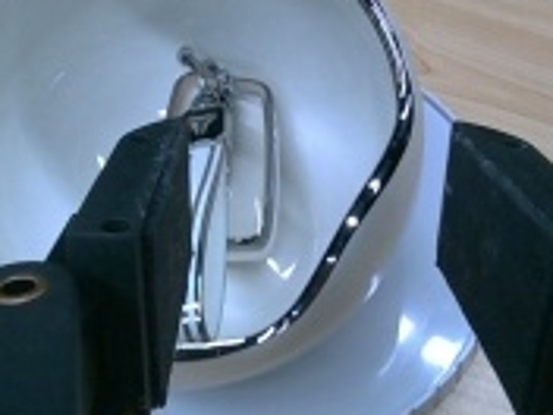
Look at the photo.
What's the depth to point [428, 1]?
A: 6.2 inches
B: 12.3 inches
Answer: B
Estimate depth: the white bowl @ [54, 73].
A: 15.8 inches
B: 4.8 inches
C: 8.7 inches
Answer: C
Say whether point [221, 111] sits closer to the lens than point [504, 61] does.
A: No
B: Yes
Answer: B
Checking: how far is point [488, 312] from my camera right now?
A: 3.6 inches
B: 1.7 inches
Answer: A
Point [146, 168] is less than 2 inches from camera, true?
A: Yes
B: No
Answer: B
Depth reading at point [111, 356]?
A: 4.8 inches
B: 3.1 inches
Answer: B
